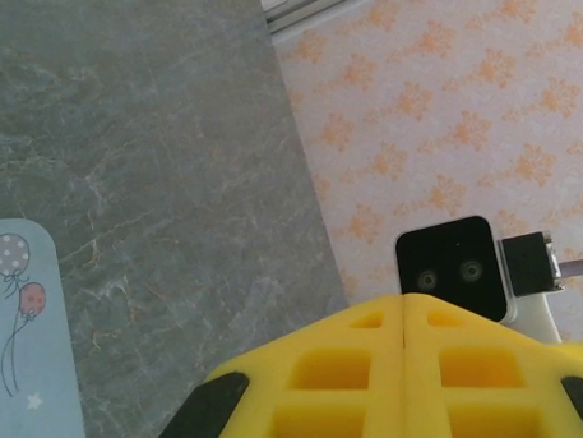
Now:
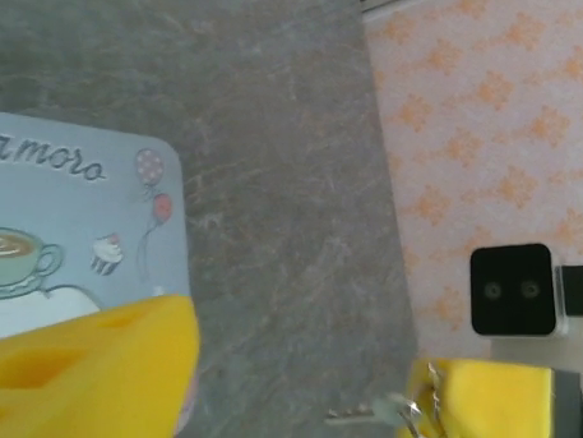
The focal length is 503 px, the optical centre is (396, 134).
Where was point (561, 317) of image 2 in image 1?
moved
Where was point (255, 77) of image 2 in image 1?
[153, 119]
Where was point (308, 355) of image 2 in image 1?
hidden
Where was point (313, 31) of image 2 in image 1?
[216, 61]
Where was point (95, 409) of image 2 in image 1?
on the gripper
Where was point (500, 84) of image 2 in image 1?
[419, 94]
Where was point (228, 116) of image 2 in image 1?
[125, 168]
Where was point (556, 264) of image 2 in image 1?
moved
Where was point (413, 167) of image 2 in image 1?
[342, 188]
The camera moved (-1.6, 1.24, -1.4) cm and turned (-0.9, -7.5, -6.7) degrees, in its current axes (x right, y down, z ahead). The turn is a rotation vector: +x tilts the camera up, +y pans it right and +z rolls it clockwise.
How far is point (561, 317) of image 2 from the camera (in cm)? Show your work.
Match in image 1: it moved, so can't triangulate
Estimated depth: about 22.2 cm
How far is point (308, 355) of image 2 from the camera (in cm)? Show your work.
Match in image 1: hidden, so can't triangulate
Estimated depth: about 42.7 cm
